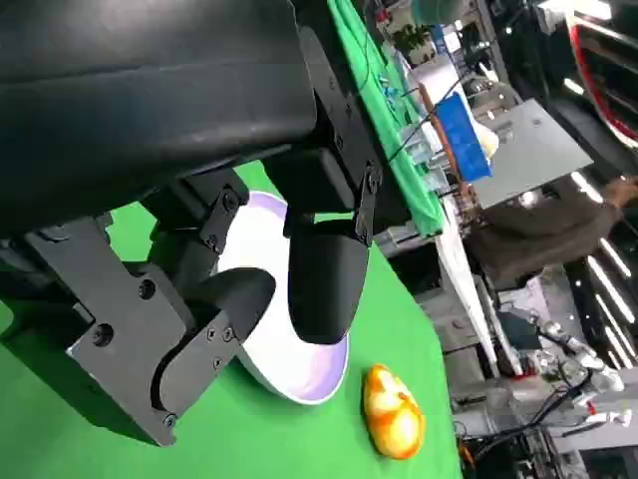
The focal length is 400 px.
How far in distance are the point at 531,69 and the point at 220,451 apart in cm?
650.5

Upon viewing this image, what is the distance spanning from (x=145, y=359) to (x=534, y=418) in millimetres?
2829

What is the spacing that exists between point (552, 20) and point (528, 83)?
0.808 m

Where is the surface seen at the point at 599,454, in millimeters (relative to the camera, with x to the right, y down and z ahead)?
(1677, 1307, 2366)

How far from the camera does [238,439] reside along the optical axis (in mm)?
261

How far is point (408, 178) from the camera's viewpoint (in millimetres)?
995

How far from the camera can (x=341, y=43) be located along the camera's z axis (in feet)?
2.625

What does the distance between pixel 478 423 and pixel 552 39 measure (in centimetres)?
528.3

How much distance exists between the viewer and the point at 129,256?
0.241 metres

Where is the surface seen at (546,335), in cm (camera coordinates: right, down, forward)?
(126.9, 54.3, 222.3)

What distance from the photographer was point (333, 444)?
359mm

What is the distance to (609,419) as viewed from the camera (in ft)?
7.192

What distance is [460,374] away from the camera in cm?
355.2

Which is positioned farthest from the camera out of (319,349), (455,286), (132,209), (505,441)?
(505,441)

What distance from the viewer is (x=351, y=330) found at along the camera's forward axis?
492mm

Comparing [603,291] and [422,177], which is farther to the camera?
[603,291]

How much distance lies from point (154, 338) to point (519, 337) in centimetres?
273.6

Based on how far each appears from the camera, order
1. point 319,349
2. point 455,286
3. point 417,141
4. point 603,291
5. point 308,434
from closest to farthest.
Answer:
point 308,434
point 319,349
point 417,141
point 455,286
point 603,291

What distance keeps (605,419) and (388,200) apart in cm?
215.8

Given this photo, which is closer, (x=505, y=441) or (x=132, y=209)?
(x=132, y=209)

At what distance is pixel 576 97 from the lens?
212.34 inches

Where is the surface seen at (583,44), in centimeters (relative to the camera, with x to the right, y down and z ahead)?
(344.9, -262.8, 516.4)
